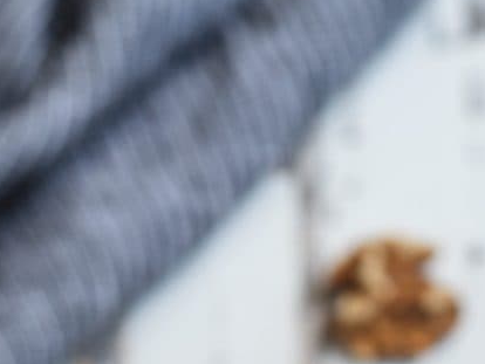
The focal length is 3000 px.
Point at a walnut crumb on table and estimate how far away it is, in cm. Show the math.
Position in the image: (388, 301)
Edges: (325, 288), (458, 316)
Size in the image = √((458 − 325)² + (316 − 288)²) = 136 px
Real size ≈ 2.8 cm
Distance from the camera = focal length × real size ÷ size in the image = 3000 × 2.8 ÷ 136 = 61.8 cm
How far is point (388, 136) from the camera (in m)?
0.649
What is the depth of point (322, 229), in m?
0.637
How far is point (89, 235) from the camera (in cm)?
61.8
